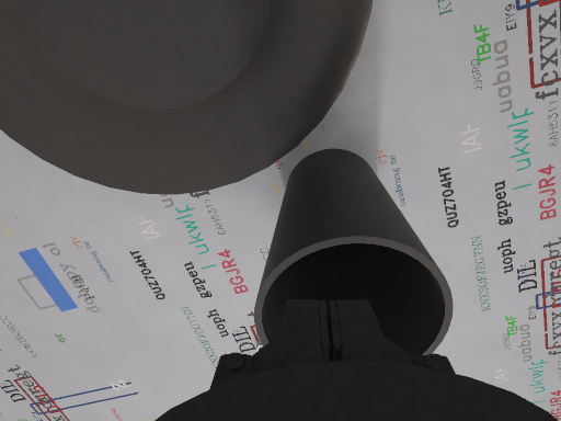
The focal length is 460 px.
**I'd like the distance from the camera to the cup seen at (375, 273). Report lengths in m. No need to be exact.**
0.24 m

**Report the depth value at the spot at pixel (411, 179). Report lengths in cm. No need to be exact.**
27 cm

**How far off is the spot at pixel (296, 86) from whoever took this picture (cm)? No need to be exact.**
23 cm

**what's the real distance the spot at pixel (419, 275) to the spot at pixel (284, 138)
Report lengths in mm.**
97 mm

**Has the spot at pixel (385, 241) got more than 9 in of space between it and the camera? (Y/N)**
N

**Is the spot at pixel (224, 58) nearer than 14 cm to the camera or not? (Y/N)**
N

